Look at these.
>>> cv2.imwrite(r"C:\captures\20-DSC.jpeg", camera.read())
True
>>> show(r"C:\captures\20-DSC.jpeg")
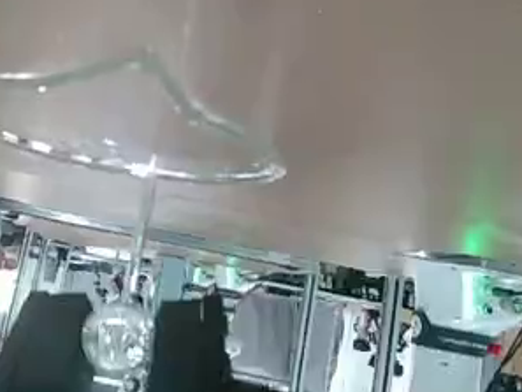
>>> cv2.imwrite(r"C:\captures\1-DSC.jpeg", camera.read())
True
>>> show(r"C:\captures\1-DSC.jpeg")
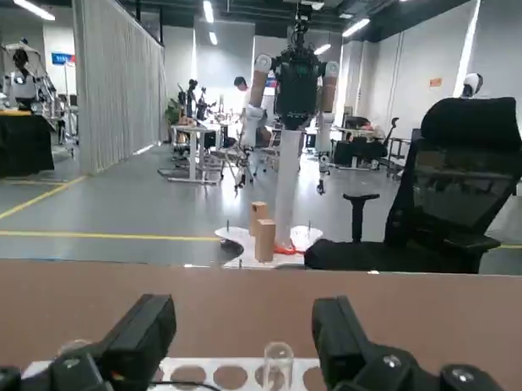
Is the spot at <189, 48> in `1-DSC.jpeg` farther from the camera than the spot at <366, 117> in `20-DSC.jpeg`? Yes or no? Yes.
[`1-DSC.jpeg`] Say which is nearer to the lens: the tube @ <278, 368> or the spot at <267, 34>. tube @ <278, 368>
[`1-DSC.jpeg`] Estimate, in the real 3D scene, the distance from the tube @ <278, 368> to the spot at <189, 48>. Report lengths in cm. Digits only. 719.8
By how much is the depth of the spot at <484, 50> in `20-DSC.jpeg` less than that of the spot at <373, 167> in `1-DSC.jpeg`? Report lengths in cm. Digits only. 627.0
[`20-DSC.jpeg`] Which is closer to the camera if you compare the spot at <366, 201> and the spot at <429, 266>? spot at <366, 201>
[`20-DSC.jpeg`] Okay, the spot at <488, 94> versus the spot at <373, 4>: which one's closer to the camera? spot at <373, 4>
